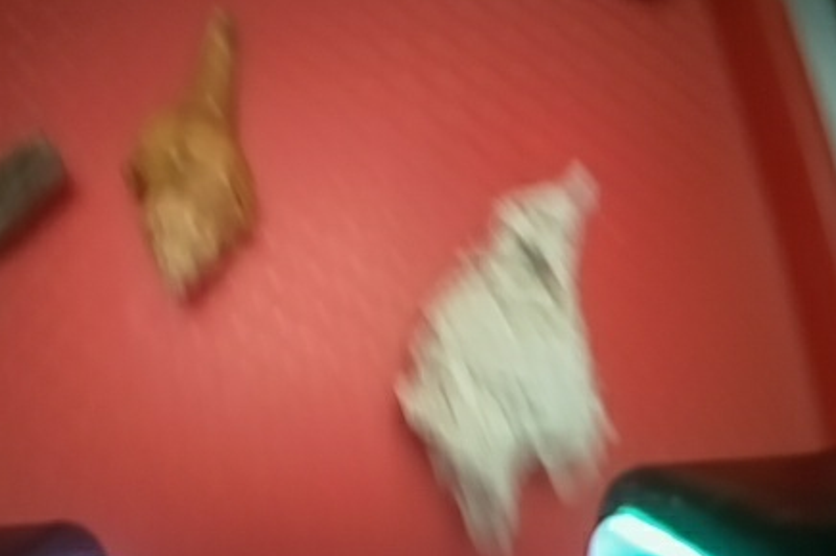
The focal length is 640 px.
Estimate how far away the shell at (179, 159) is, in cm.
15.9
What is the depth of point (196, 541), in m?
0.165
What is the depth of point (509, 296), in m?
0.152
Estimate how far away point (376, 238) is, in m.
0.179
